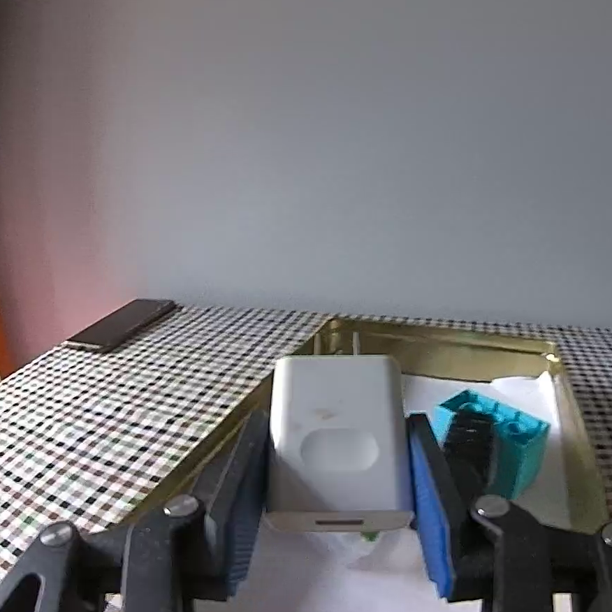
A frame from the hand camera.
[request] The white charger block at <339, 472> is not as close as the dark phone to which side edge of the photo, right or left?
[reply] Left
[request] If objects were handed over in order from the top of the image to the bottom, which of the white charger block at <339, 472> or the dark phone would be handed over first?
[reply] The dark phone
[request] If this photo were rotated 90 degrees clockwise, would the white charger block at <339, 472> be above or below the dark phone?
[reply] Below
[request] Using a depth slice that isolates whichever of the white charger block at <339, 472> and the dark phone is nearer, would the slice exclude the dark phone?
[reply] Yes
[request] Which fits the blank to make this true, closer to or farther from: 'the dark phone is ___ the camera than the white charger block at <339, 472>'?
[reply] Farther from
[request] After a quarter turn clockwise of the image, which of the dark phone or the white charger block at <339, 472> lies closer to the right edge?
[reply] The dark phone
